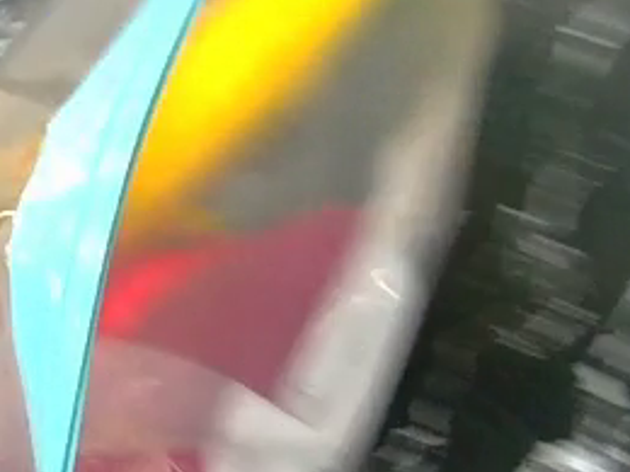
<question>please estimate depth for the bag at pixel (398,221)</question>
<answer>around 13.0in</answer>
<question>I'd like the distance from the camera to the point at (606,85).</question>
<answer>around 12.3in</answer>
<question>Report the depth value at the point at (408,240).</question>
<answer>around 13.0in</answer>
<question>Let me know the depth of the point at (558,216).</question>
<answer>around 12.3in</answer>
